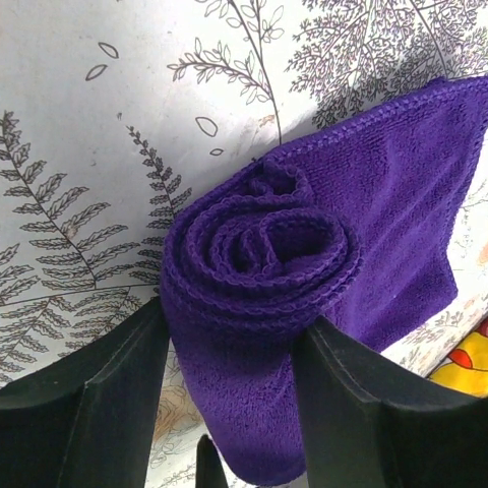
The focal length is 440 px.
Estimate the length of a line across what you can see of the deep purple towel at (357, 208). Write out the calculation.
Real size ≈ 15.1 cm
Opposite edges: (193, 397), (469, 80)
Size in the image = √((469 - 193)² + (397 - 80)²) = 420 px
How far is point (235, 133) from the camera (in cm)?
12.6
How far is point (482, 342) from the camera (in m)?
0.447
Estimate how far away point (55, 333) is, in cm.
13.0
